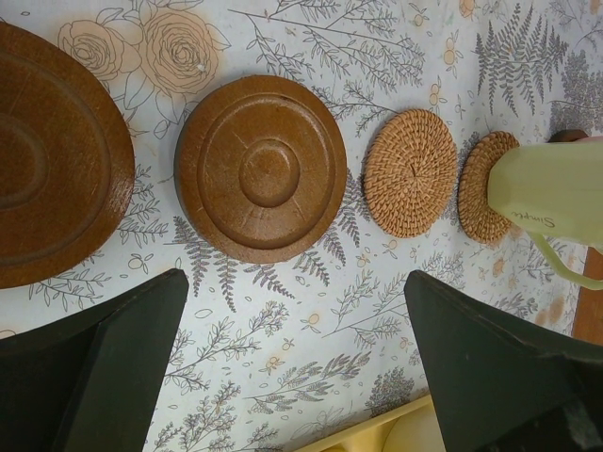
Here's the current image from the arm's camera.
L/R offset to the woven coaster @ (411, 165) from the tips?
Best guess: 8.6 centimeters right.
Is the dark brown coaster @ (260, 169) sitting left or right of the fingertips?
Hmm, left.
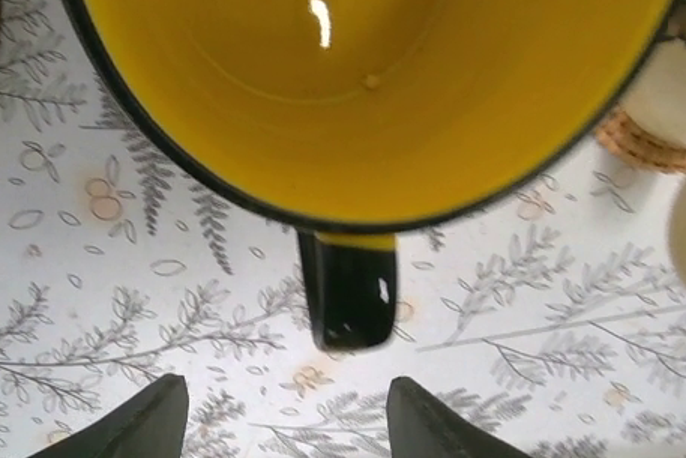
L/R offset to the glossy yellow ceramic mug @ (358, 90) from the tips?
Best guess: 2.0 centimeters right.
